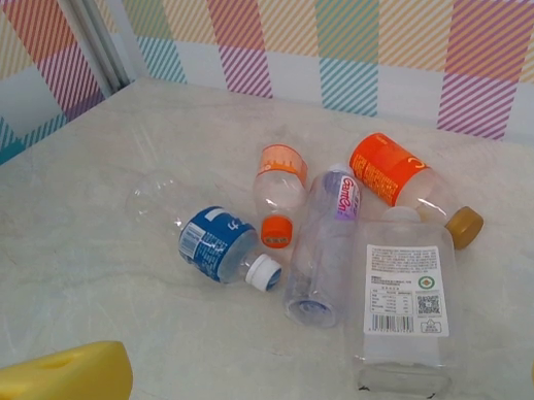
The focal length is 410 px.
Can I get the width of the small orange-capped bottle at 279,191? The breadth of the small orange-capped bottle at 279,191 is about 5.2 cm.
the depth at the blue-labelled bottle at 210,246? Relative to the camera, the blue-labelled bottle at 210,246 sits at a depth of 35.7 cm.
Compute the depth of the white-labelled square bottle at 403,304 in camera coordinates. From the viewpoint of this photo, the white-labelled square bottle at 403,304 is 30.5 cm away.
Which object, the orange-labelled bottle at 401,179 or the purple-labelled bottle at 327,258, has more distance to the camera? Ranking the orange-labelled bottle at 401,179 and the purple-labelled bottle at 327,258 by depth, the farther comes out as the orange-labelled bottle.
